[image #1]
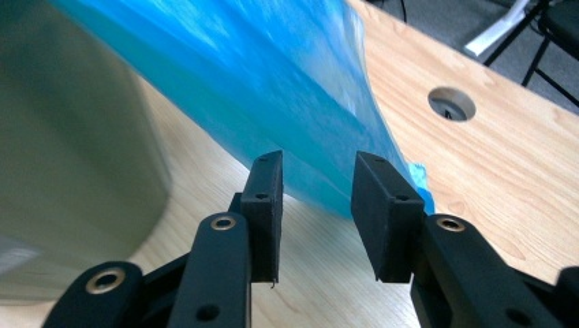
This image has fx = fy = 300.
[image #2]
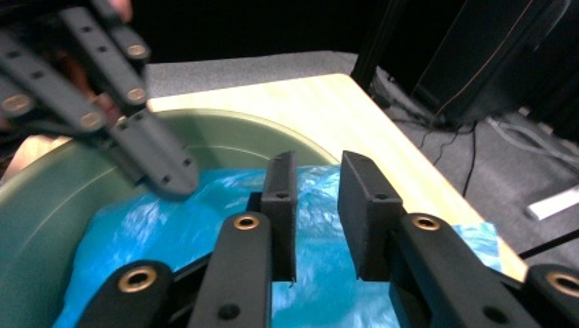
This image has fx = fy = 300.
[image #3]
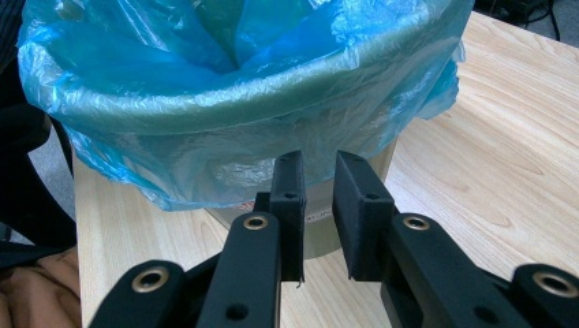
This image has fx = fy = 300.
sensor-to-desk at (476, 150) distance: 291 millimetres
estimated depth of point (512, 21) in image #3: 1359 millimetres
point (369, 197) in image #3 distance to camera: 78 millimetres
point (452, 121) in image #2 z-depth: 1535 millimetres
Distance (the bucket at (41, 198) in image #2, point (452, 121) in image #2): 1705 millimetres
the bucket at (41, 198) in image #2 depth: 169 millimetres
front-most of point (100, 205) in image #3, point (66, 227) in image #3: Point (100, 205) in image #3
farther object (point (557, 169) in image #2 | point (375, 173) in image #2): Point (557, 169) in image #2
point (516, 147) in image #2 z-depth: 1632 millimetres
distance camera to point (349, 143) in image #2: 516 millimetres
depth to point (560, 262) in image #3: 218 millimetres
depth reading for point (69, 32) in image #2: 127 millimetres
